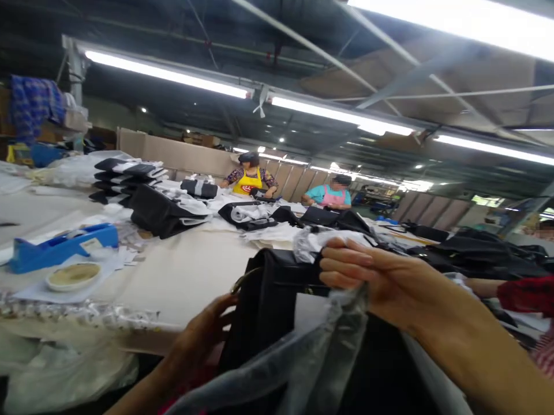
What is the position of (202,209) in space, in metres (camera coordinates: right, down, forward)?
(-0.340, 0.013, 0.776)

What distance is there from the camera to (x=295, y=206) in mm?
1814

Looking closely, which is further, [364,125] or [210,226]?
[364,125]

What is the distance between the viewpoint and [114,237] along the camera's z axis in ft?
1.717

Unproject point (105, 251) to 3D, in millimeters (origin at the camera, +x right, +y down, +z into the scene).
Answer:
(-531, 183, 490)

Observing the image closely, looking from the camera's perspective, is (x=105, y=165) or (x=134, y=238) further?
(x=105, y=165)

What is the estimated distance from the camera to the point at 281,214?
119.0 cm

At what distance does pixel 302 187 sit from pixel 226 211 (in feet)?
9.142

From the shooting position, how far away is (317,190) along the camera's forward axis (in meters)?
2.410

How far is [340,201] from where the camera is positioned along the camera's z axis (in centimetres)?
239.0

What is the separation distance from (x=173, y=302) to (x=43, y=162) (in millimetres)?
2331

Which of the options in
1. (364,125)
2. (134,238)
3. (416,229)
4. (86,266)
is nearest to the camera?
(86,266)

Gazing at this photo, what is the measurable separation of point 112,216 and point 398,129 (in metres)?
2.065

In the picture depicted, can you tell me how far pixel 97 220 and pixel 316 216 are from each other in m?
1.354

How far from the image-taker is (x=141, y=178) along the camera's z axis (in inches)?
36.84

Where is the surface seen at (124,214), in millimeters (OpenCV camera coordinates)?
(-713, 45, 748)

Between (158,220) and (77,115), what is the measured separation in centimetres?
144.7

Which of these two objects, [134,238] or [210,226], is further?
[210,226]

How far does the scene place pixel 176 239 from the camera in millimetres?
686

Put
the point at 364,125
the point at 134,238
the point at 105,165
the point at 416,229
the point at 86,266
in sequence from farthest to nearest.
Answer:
the point at 416,229, the point at 364,125, the point at 105,165, the point at 134,238, the point at 86,266

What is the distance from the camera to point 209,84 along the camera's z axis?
1.157m

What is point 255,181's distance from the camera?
5.990 feet

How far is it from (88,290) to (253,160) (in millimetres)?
1768
